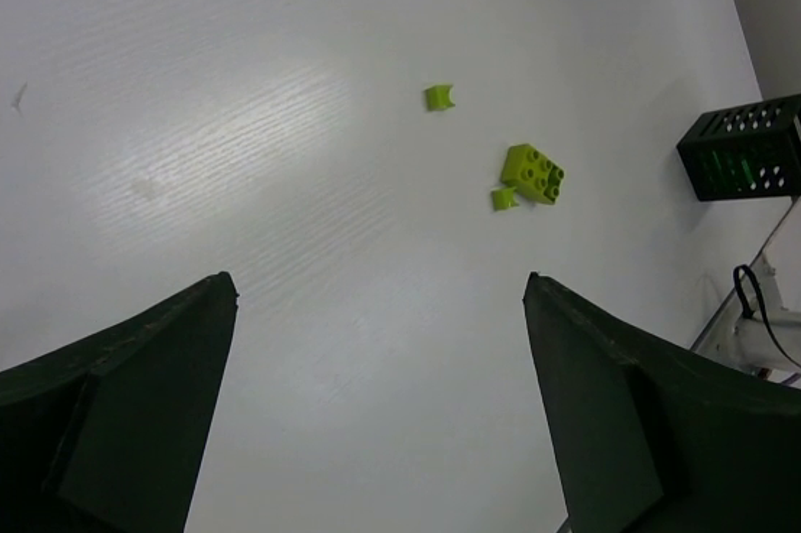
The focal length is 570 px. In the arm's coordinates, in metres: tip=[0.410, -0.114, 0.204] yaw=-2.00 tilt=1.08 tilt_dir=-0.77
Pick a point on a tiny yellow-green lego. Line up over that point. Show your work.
Tiny yellow-green lego: pixel (437, 96)
Where the gripper would land: (199, 287)
Gap right in the image: about 0.158 m
Gap up in the image: about 0.135 m
Image right, in the arm's axes = (cos(yaw), sin(yaw)) = (cos(-2.00), sin(-2.00)) = (-0.416, -0.909)
Image up, in the arm's axes = (-sin(yaw), cos(yaw)) = (0.909, -0.416)
Move = gap right * image right + gap up * image up = 0.158 * (-0.416, -0.909) + 0.135 * (0.909, -0.416) = (0.057, -0.200) m
Goal = tip + move = (0.410, -0.114) + (0.057, -0.200) = (0.467, -0.314) m
Length of the move = sqrt(0.057^2 + (-0.200)^2) = 0.208 m
Lined up to begin with (within 0.02 m)? 0.208 >= 0.02, so no
